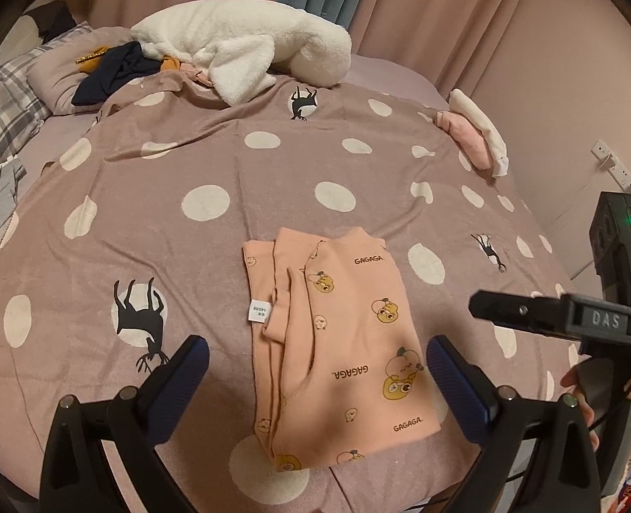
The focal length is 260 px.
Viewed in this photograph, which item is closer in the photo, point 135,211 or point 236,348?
point 236,348

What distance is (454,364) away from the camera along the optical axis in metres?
0.08

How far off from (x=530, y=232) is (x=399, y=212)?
0.47 m

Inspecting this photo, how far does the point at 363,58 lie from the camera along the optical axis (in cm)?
89.6

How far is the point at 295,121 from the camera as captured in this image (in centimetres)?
47.8

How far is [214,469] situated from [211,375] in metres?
0.08

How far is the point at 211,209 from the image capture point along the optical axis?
0.30 meters

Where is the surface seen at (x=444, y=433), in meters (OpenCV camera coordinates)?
(0.134, 0.183, 0.200)

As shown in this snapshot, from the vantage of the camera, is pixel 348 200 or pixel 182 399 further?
pixel 348 200

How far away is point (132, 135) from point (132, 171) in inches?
3.18

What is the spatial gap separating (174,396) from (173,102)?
534 mm

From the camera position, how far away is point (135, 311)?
0.648 ft

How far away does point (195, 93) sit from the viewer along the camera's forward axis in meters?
0.41

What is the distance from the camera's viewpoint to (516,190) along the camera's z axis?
26.53 inches

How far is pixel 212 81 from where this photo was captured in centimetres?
41.1

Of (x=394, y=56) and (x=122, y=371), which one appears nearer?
(x=122, y=371)

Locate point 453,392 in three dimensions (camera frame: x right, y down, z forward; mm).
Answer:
(53, 52, 79)

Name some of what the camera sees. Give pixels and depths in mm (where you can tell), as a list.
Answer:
- mauve polka-dot blanket (206,203): 301 mm
- white fluffy throw (252,42)
- small peach garment (341,342): 191 mm
